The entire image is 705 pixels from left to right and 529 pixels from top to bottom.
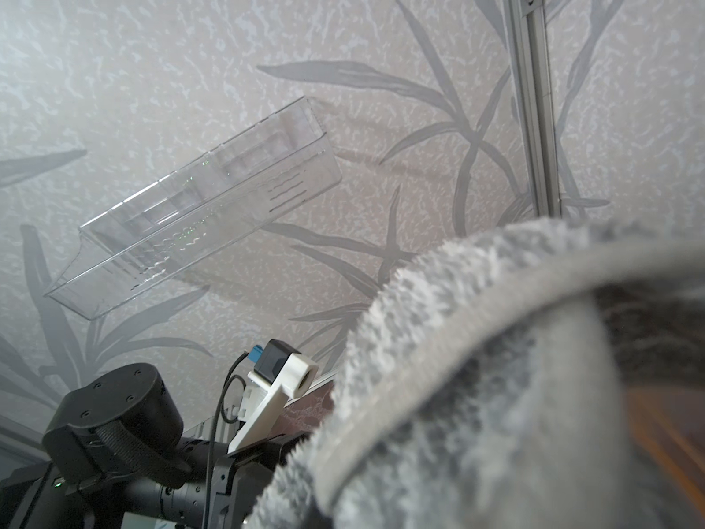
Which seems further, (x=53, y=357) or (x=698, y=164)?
(x=53, y=357)

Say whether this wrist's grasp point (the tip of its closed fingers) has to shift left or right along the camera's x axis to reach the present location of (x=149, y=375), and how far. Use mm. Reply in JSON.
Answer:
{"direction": "left", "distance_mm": 165}

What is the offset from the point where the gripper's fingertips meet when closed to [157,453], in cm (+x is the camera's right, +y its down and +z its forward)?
(-15.4, 8.4, 13.8)

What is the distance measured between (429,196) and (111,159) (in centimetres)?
45.5

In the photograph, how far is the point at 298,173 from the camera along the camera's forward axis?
44.1cm

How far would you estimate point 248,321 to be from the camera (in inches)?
21.81

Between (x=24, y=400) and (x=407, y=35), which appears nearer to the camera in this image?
(x=407, y=35)

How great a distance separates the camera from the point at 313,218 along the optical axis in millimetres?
487

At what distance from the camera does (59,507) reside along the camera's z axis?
228mm

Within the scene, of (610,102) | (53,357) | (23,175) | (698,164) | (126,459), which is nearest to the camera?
(126,459)

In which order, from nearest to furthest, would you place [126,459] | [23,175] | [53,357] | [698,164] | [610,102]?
[126,459]
[698,164]
[610,102]
[23,175]
[53,357]

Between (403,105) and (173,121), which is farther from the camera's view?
(403,105)

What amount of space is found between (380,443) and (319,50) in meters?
0.433

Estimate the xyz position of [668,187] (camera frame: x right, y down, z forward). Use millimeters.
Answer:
(370, -84, 331)

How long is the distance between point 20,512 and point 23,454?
1.620 ft

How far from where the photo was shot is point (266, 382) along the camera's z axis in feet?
0.855

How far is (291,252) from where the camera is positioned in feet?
1.667

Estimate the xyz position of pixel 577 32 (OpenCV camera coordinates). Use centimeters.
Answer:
(27.0, -25.9, 34.5)

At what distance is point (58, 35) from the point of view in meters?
0.334

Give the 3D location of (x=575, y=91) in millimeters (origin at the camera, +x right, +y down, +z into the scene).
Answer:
(298, -215, 384)

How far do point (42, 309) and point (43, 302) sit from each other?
1.3 cm

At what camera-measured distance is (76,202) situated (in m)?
0.414

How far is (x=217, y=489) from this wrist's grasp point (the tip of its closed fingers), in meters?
0.180

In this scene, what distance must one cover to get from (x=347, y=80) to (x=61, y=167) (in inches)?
14.93

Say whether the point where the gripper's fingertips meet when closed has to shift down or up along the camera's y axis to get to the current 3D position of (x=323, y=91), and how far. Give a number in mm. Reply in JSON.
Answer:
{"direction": "up", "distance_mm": 269}

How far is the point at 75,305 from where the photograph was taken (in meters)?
0.467

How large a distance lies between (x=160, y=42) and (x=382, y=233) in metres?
0.371
